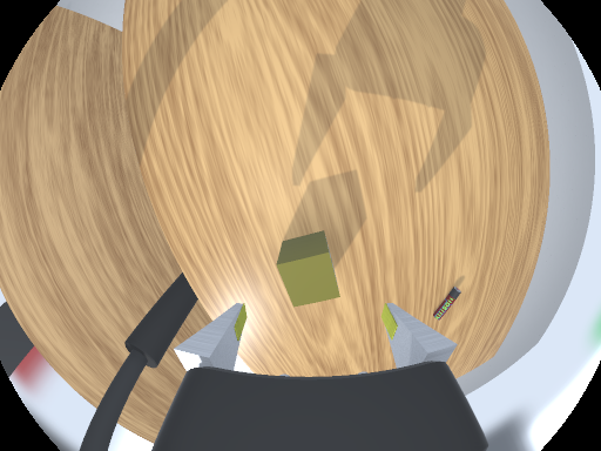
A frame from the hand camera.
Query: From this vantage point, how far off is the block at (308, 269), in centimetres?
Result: 15.5 cm
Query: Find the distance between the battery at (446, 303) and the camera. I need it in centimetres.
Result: 21.2 cm
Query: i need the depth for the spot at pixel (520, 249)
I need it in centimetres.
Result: 19.6 cm
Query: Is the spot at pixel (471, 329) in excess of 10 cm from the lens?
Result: yes
